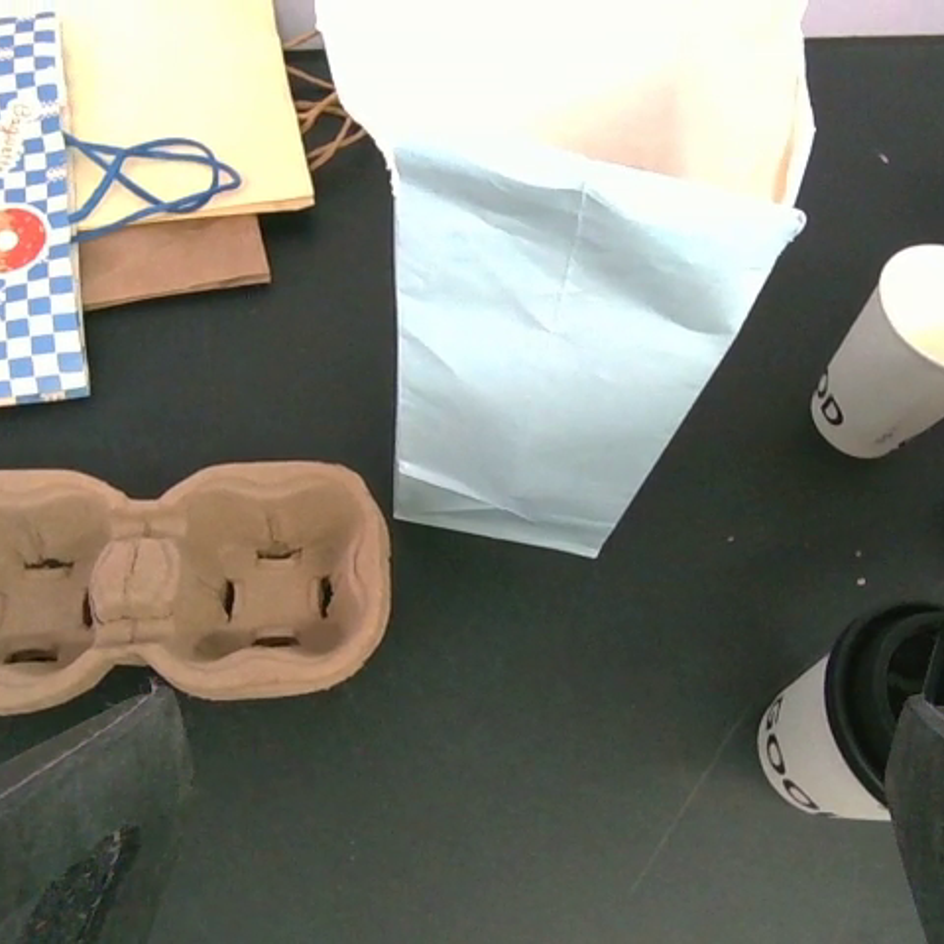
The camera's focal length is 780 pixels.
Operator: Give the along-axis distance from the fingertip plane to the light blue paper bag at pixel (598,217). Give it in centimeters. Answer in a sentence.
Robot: In the pointing direction, the distance still to close between the jaws and the light blue paper bag at pixel (598,217) is 14.1 cm.
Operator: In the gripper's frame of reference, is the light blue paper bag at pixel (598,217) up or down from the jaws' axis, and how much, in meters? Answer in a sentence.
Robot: The up/down offset of the light blue paper bag at pixel (598,217) from the tool axis, in the gripper's own frame, is 0.045 m up.
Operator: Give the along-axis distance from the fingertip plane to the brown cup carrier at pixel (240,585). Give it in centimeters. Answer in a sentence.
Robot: In the pointing direction, the distance still to close between the jaws and the brown cup carrier at pixel (240,585) is 24.1 cm.
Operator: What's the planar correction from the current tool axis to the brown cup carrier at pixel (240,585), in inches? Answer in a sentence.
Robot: To center the brown cup carrier at pixel (240,585) on the tool axis, the gripper moves 5.8 in to the left and 5.4 in down.
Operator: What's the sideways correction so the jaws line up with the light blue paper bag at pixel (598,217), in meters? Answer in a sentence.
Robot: The lateral offset of the light blue paper bag at pixel (598,217) from the gripper fingertips is 0.014 m to the right.
